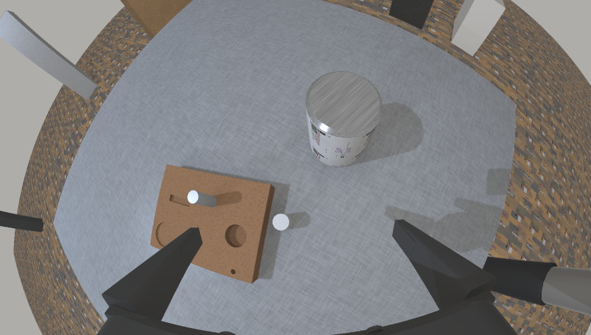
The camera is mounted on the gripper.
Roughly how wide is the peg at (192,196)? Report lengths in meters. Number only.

0.015

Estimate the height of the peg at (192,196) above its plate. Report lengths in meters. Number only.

0.047

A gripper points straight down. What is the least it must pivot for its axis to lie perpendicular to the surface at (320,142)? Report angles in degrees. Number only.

90

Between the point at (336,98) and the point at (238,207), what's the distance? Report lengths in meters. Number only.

0.171

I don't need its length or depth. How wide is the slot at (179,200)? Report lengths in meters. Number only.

0.010

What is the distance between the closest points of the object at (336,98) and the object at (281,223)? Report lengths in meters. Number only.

0.082

